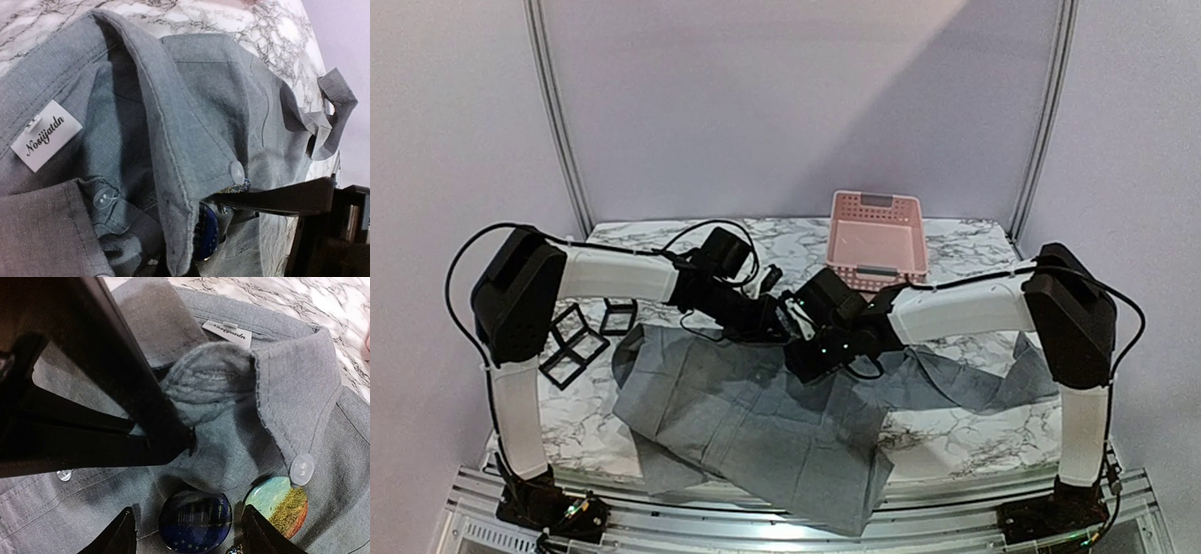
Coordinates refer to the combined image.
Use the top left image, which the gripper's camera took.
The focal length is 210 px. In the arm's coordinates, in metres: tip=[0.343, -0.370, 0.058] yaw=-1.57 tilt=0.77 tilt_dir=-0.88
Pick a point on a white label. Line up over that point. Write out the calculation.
White label: pixel (46, 135)
Going straight down, the gripper lands at: (143, 233)
Gap right in the image ~ -0.054 m
Gap up in the image ~ 0.056 m
Image right, in the arm's axes = (cos(yaw), sin(yaw)) = (cos(-1.57), sin(-1.57)) = (0.001, -1.000)
Image up, in the arm's axes = (-sin(yaw), cos(yaw)) = (1.000, 0.001)
Move = gap right * image right + gap up * image up = -0.054 * (0.001, -1.000) + 0.056 * (1.000, 0.001) = (0.056, 0.054) m
New position = tip + move = (0.343, -0.370) + (0.056, 0.054) = (0.399, -0.316) m
Distance to move = sqrt(0.056**2 + 0.054**2) = 0.078 m
Lined up to begin with (within 0.02 m)? 0.078 >= 0.02, so no
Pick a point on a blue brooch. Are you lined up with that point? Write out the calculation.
Blue brooch: pixel (208, 234)
Going straight down, the gripper lands at: (143, 233)
Gap right in the image ~ 0.048 m
Gap up in the image ~ -0.010 m
Image right, in the arm's axes = (cos(yaw), sin(yaw)) = (cos(-1.57), sin(-1.57)) = (0.001, -1.000)
Image up, in the arm's axes = (-sin(yaw), cos(yaw)) = (1.000, 0.001)
Move = gap right * image right + gap up * image up = 0.048 * (0.001, -1.000) + (-0.010) * (1.000, 0.001) = (-0.010, -0.048) m
New position = tip + move = (0.343, -0.370) + (-0.010, -0.048) = (0.333, -0.418) m
Distance to move = sqrt((-0.010)**2 + (-0.048)**2) = 0.049 m
Lined up (within 0.02 m)? 0.049 >= 0.02, so no
